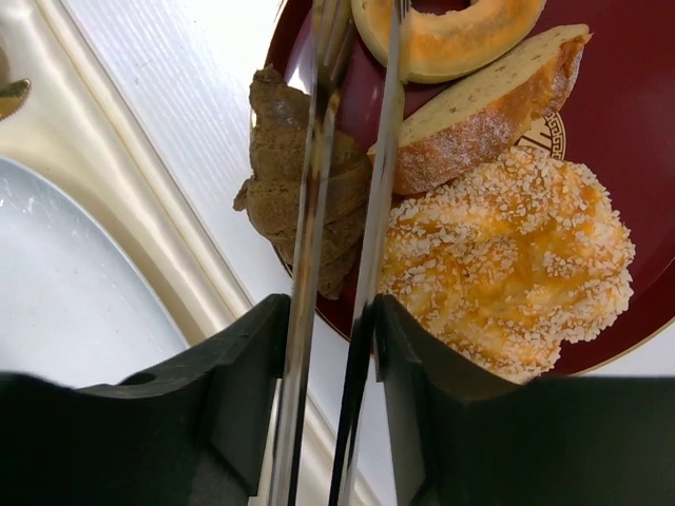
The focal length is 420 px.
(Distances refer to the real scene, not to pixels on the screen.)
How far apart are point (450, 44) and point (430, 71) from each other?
1.5 cm

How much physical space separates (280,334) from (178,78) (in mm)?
176

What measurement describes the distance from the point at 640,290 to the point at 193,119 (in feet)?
1.015

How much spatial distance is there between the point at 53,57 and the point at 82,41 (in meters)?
0.017

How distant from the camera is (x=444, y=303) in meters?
0.186

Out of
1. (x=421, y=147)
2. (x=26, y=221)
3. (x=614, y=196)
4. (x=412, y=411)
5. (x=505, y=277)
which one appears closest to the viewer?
(x=412, y=411)

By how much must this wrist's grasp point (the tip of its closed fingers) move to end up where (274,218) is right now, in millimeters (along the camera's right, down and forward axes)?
(-29, -34, 49)

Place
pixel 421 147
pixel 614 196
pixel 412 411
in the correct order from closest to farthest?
pixel 412 411 < pixel 421 147 < pixel 614 196

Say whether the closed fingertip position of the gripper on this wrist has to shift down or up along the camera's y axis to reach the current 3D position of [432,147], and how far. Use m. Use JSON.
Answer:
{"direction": "up", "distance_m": 0.061}

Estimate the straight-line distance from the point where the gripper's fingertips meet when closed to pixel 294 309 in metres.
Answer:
0.013

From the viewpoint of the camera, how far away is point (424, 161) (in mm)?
172

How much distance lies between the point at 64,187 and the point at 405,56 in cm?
20.1

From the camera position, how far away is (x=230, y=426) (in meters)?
0.080

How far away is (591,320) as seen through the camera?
0.620 feet

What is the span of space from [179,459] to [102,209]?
215mm

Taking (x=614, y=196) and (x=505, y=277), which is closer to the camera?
(x=505, y=277)

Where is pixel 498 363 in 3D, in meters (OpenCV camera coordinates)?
(0.070, 0.052, 0.190)

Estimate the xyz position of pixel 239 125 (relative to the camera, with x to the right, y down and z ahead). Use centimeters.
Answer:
(-6.2, -7.2, 24.1)

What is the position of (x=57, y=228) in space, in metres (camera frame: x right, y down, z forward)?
(-0.168, -0.013, 0.237)

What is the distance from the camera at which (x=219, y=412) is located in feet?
0.239

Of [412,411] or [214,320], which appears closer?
[412,411]

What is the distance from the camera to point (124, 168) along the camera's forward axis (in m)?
0.235

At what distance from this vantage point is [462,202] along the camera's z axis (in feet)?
0.592

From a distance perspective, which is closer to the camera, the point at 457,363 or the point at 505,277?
the point at 457,363

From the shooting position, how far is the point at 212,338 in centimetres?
10.0

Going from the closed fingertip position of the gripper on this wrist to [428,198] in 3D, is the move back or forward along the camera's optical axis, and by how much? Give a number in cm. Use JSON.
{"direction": "forward", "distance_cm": 3.1}

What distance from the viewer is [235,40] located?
0.229m
